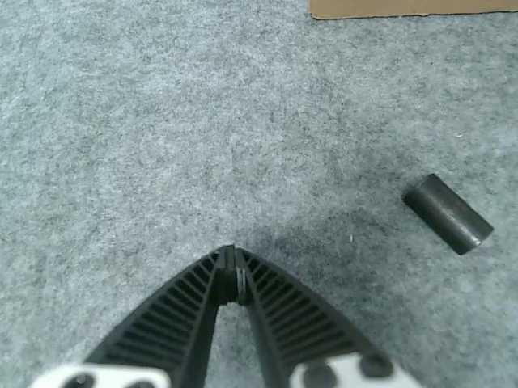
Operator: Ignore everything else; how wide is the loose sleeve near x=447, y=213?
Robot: Something like 1.8 cm.
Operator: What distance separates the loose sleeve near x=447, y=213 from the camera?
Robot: I'd say 15.7 cm.
